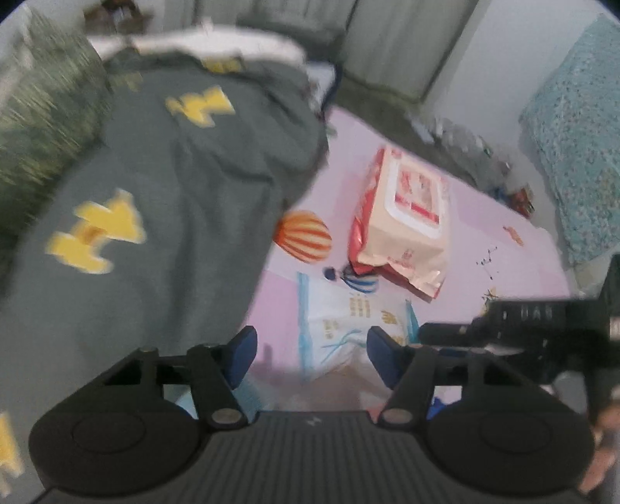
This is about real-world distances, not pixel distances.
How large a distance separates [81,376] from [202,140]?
21.5 cm

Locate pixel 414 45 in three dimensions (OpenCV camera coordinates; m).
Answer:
(0.695, -1.523, 1.504)

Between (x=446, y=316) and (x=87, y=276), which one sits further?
(x=446, y=316)

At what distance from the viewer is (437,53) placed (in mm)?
1495

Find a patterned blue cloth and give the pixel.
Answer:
(581, 155)

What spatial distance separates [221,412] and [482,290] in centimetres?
38.3

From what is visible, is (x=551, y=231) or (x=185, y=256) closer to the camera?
(x=185, y=256)

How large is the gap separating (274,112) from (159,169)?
0.16 metres

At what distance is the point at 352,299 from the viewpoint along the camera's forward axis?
278mm

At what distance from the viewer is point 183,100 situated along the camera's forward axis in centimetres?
26.5

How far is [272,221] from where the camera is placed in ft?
0.87

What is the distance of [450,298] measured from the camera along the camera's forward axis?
0.33 metres

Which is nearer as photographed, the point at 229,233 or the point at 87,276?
the point at 87,276

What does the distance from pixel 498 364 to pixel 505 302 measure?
0.261ft

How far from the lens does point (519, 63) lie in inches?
44.90

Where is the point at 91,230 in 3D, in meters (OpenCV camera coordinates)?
(-0.155, -0.023, 0.157)

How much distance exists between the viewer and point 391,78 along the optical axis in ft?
5.80

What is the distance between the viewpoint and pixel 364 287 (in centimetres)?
29.9
